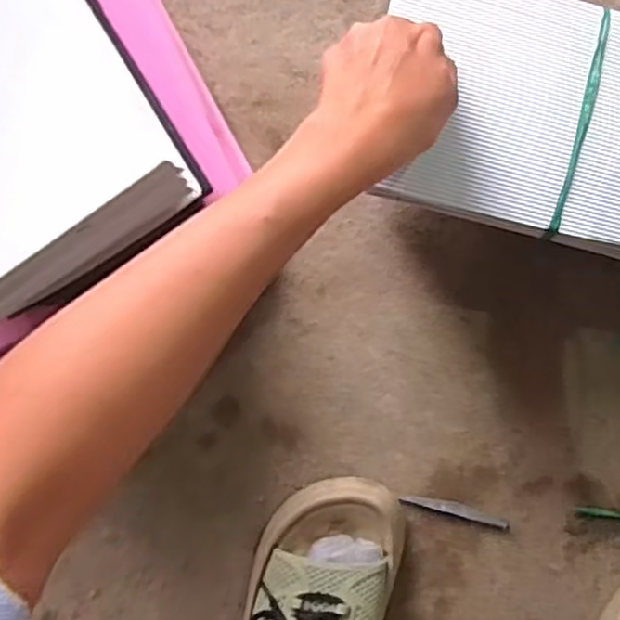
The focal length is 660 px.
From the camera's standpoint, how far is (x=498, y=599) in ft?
1.722

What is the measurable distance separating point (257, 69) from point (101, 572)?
1.364 ft

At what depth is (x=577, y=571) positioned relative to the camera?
0.510 meters

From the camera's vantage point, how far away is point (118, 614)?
58.8cm

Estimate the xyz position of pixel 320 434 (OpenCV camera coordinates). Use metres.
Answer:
(0.018, 0.098, 0.560)

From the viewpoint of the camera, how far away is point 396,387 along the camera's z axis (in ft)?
1.788

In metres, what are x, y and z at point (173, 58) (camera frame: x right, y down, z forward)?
(-0.097, -0.201, 0.550)

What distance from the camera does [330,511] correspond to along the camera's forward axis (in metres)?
0.528

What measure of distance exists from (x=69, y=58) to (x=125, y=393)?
28.5 cm

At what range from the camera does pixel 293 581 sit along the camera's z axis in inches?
19.97

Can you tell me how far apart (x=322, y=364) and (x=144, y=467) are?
0.157m

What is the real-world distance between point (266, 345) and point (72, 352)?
0.306 meters

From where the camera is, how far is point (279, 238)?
29.4 centimetres

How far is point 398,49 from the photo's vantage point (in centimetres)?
33.4

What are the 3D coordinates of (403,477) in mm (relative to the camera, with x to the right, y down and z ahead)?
(82, 132, 541)

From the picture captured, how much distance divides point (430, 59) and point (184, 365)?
7.58 inches

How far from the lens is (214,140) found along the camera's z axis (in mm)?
526
